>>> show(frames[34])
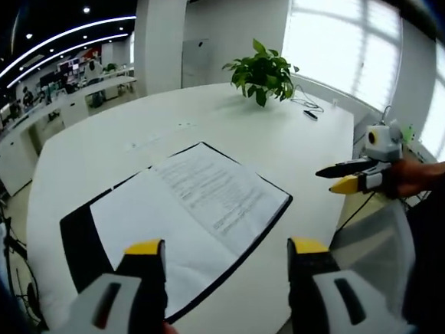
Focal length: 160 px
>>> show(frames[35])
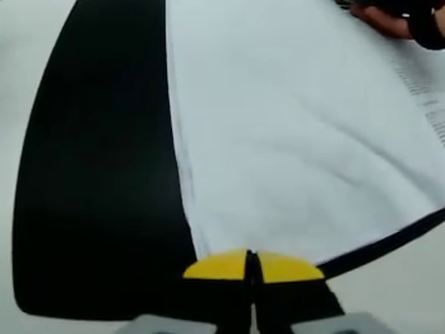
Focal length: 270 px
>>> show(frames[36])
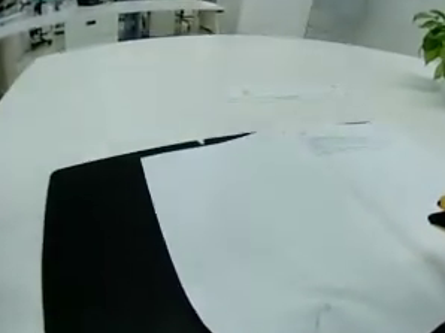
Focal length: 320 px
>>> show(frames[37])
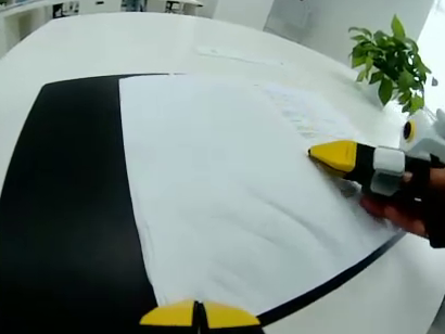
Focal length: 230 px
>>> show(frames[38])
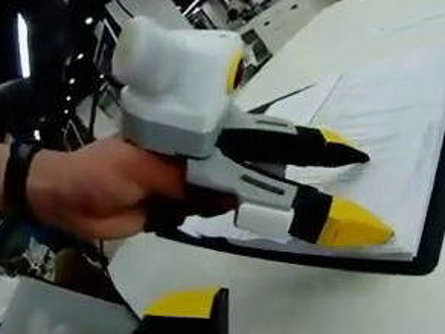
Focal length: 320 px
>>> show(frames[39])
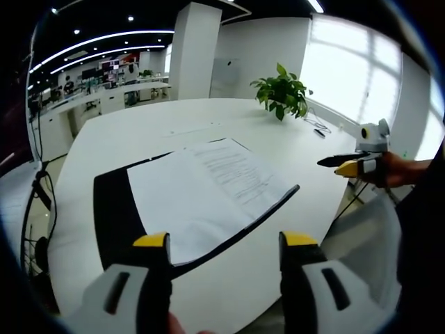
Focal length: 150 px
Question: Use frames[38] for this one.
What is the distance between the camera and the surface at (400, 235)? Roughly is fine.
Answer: ~180 mm

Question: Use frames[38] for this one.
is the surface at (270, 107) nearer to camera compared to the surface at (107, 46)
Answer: yes

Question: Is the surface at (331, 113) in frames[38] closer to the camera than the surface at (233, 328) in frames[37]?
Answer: no

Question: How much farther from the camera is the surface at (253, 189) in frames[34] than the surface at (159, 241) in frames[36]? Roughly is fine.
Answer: 103 mm

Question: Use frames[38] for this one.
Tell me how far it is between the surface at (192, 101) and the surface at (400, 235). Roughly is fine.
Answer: ~151 mm

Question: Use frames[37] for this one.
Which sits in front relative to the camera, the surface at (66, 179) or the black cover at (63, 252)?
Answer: the black cover at (63, 252)

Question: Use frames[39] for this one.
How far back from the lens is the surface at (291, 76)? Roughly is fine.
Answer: ~779 mm

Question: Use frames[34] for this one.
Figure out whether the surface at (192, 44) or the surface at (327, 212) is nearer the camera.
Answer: the surface at (327, 212)

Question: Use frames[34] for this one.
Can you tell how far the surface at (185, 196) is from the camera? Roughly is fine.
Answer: ~326 mm

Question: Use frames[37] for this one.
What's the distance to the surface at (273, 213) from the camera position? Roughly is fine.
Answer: ~170 mm

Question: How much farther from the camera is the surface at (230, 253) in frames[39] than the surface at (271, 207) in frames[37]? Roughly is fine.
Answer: 43 mm

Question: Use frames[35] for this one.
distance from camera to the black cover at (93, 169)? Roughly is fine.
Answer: ~146 mm

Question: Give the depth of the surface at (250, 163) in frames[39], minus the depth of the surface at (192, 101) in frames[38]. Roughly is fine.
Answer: 249 mm

